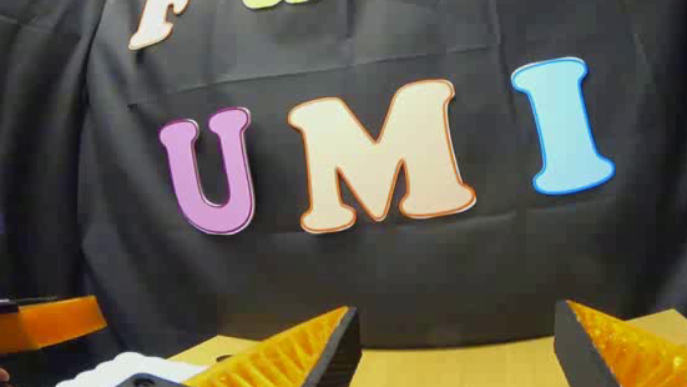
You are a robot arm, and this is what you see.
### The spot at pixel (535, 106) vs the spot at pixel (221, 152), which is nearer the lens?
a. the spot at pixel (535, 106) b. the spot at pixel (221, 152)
a

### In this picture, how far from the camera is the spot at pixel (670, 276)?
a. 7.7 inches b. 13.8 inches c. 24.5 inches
c

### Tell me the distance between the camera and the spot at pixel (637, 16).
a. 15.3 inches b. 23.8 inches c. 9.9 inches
b

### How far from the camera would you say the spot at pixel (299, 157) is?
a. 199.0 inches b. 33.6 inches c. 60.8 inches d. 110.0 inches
b

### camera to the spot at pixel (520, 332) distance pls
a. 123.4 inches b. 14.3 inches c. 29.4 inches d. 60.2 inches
c

